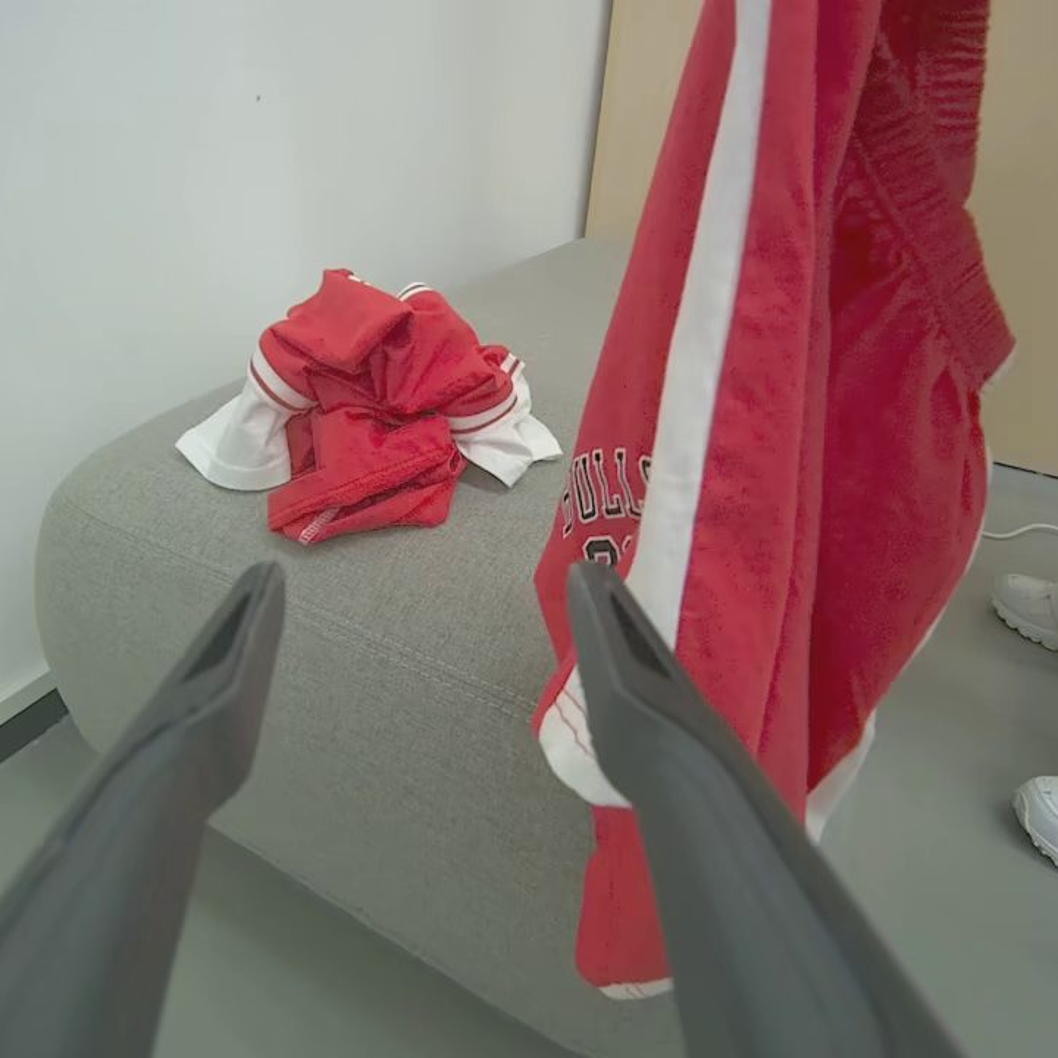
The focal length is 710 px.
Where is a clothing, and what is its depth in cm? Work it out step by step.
Location: (378, 398)
Endpoints: (291, 538), (467, 325)
Size in pixels = √((467 − 291)² + (538 − 325)²) = 276 px
Real size ≈ 16.7 cm
Distance from the camera = focal length × real size / size in pixels = 710 × 16.7 / 276 = 43.0 cm
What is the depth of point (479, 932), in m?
0.406
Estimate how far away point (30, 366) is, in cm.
59.9
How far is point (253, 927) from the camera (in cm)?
57.1
